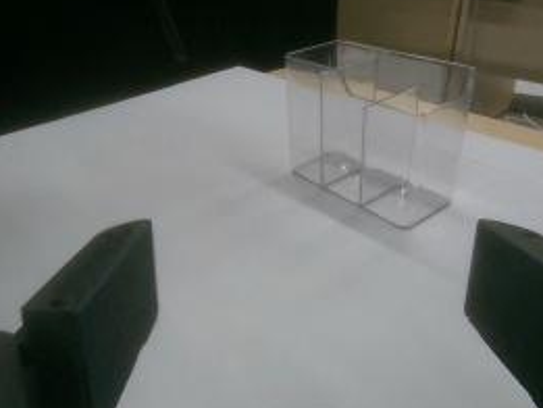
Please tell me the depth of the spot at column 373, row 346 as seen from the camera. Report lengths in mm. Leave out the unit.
235
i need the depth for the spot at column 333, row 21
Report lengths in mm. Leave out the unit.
1393
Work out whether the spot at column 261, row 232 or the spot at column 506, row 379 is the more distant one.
spot at column 261, row 232
